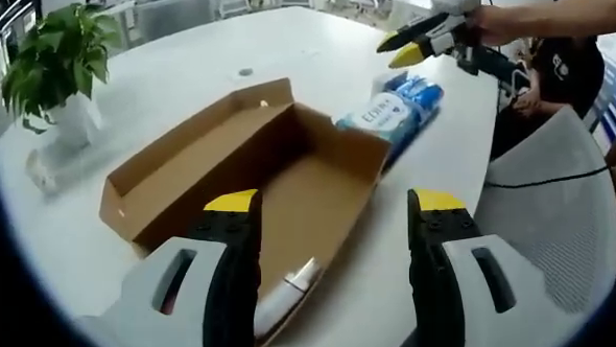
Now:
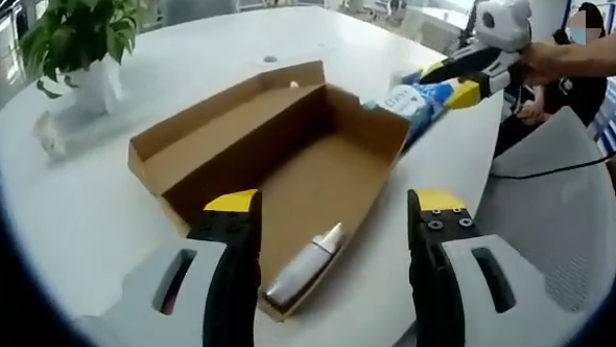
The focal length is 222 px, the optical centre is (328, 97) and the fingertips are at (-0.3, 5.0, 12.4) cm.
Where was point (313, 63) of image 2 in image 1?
[281, 80]
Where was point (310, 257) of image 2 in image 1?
[283, 294]
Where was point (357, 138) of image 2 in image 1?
[334, 159]
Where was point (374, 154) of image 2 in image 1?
[353, 175]
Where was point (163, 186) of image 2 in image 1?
[137, 228]
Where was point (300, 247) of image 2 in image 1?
[273, 284]
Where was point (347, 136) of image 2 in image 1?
[323, 157]
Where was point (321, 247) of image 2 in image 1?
[292, 284]
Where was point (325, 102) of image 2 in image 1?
[296, 123]
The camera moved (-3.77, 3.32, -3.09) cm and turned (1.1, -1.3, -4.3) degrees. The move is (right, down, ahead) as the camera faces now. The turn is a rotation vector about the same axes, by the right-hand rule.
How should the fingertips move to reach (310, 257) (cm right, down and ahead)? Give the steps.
In image 1: (283, 294)
Lens distortion: too large to triangulate
Depth by eye ≈ 18.2 cm
Right of the camera ≈ -1.8 cm
Down from the camera ≈ 16.2 cm
From the fingertips = (right, down, depth) - fingertips = (-1.8, 16.2, 18.2) - (-0.3, 5.0, 12.4) = (-1.5, 11.2, 5.8) cm
Between the fingers? no
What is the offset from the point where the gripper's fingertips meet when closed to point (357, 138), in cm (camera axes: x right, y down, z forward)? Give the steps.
In image 1: (334, 159)
Lens distortion: small
With the camera's turn undone = (334, 159) rotated by (-1.1, 1.3, 4.3) degrees = (334, 164)
Parallax in y = 164 - 138 = 26 px
Pixels from centre = 164 - 97 = 67 px
Depth = (focal length × move down - pixels from centre × move ahead) / parallax = (222 × 3.32 - 67 × (-3.09)) / 26 = (737.04 - (-207.03)) / 26 = 944.07 / 26 = 36.3 cm
Right of the camera = (x - centre x) × depth / focal length = (357 - 328) × 36.3 / 222 = 4.7 cm
Down from the camera = (y - centre y) × depth / focal length = (138 - 97) × 36.3 / 222 = 6.7 cm
From the fingertips = (right, down, depth) - fingertips = (4.7, 6.7, 36.3) - (-0.3, 5.0, 12.4) = (5.0, 1.7, 23.9) cm
Between the fingers? no
